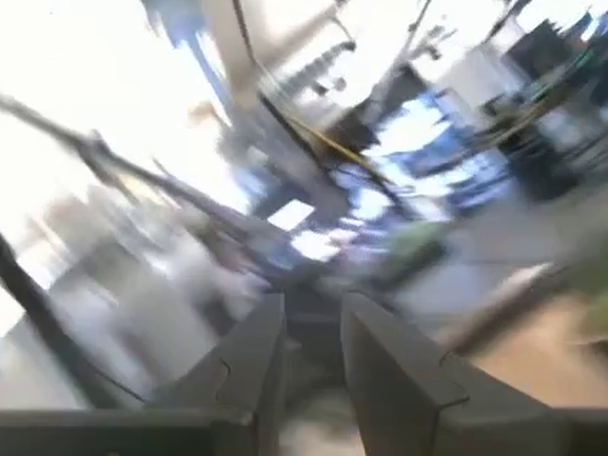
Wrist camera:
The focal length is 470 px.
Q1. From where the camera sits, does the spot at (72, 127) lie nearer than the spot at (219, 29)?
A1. Yes.

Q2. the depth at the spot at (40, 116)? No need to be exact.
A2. 2.3 m.

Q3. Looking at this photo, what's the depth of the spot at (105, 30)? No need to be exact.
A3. 2.4 m.

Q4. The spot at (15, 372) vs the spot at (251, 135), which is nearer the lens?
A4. The spot at (15, 372).

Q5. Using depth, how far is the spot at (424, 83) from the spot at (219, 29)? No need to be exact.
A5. 1.9 m.

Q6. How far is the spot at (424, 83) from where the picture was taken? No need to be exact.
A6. 4.2 m.

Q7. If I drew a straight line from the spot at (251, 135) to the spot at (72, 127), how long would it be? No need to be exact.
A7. 1.5 m.

